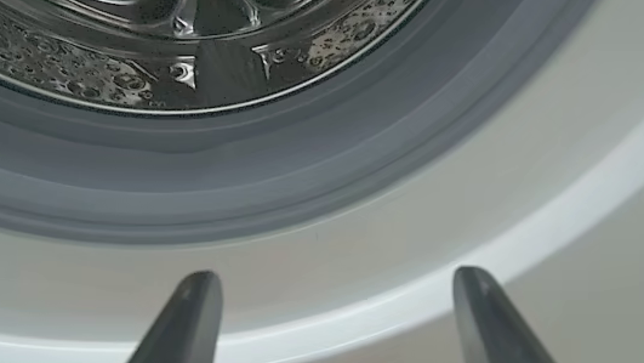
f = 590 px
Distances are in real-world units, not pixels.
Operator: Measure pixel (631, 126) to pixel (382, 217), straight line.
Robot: My estimate is 0.101 metres.
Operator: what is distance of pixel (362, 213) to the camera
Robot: Somewhere near 0.232 metres.
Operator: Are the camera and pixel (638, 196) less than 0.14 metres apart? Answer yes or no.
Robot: no
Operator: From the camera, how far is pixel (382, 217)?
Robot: That's 0.233 metres.
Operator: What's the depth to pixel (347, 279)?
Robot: Around 0.250 metres.
